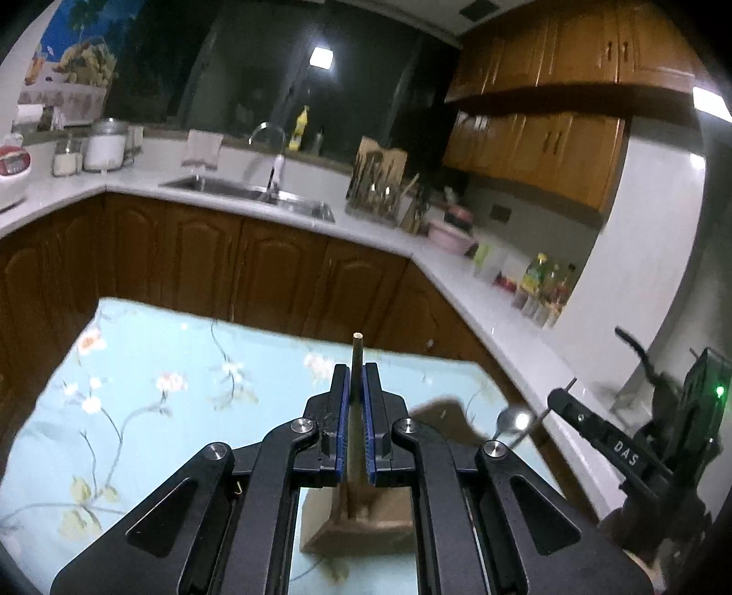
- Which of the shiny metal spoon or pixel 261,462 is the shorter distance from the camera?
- Pixel 261,462.
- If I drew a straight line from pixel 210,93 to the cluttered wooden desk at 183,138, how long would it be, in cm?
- Cluttered wooden desk not visible.
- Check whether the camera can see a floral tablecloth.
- Yes.
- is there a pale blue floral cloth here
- Yes.
